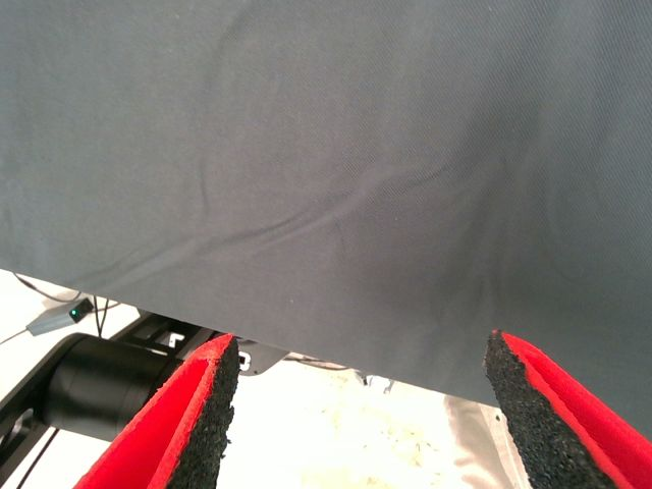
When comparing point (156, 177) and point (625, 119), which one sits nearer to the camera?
point (625, 119)

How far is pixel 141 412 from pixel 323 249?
151 mm

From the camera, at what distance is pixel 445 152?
18.5 cm

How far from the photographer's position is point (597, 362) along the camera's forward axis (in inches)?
8.73

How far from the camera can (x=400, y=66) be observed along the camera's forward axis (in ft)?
0.56

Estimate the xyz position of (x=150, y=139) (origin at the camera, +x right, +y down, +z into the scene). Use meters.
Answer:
(-0.091, -0.058, 0.200)

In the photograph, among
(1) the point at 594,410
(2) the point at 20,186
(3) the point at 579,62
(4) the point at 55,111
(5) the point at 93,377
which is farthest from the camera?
(5) the point at 93,377

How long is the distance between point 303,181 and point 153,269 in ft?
0.35

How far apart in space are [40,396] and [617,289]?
0.58m

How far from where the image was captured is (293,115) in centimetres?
18.7

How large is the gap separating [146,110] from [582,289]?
0.24m

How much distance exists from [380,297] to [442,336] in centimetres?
4.4

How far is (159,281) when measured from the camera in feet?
0.78

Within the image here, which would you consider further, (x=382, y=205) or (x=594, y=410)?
(x=382, y=205)

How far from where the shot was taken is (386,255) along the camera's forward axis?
212 mm

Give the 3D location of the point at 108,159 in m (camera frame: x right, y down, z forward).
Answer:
(-0.117, -0.049, 0.207)

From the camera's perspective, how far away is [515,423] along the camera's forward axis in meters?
0.08

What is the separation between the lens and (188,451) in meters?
0.07

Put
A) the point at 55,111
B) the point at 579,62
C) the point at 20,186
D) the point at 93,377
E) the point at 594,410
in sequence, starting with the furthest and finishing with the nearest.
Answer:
1. the point at 93,377
2. the point at 20,186
3. the point at 55,111
4. the point at 579,62
5. the point at 594,410

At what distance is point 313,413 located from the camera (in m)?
1.53

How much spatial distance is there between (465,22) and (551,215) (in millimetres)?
98

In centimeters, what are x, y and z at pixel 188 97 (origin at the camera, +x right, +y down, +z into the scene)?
(-6.7, -7.5, 18.8)

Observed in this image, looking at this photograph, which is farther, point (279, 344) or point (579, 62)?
point (279, 344)
